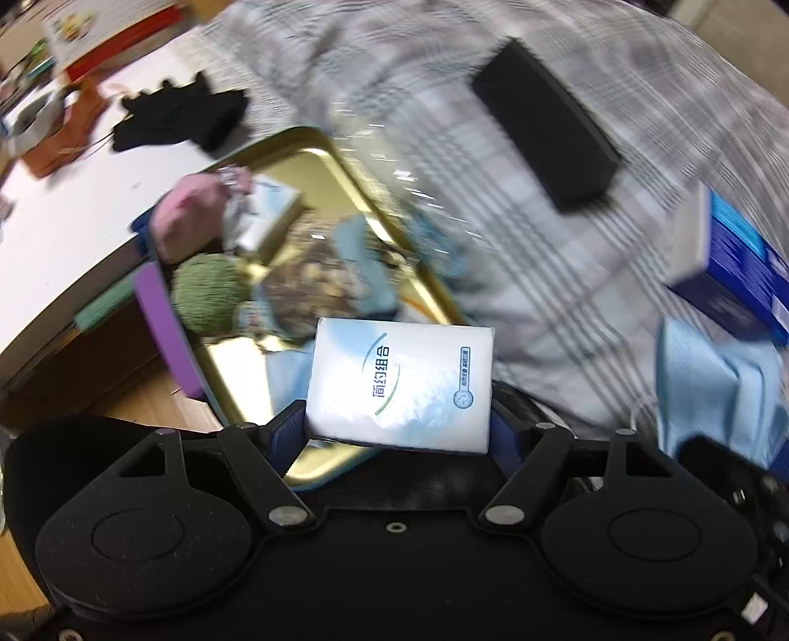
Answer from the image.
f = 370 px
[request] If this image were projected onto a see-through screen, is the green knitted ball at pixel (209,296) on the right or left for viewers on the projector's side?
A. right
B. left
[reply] B.
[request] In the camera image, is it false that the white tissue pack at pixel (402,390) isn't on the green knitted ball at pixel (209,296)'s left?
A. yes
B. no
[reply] B.
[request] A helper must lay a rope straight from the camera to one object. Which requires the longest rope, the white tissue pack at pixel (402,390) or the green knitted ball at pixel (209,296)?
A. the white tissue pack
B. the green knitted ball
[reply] B.
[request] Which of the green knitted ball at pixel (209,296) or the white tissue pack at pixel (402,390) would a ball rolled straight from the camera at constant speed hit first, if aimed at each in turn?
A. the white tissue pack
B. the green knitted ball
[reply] A.
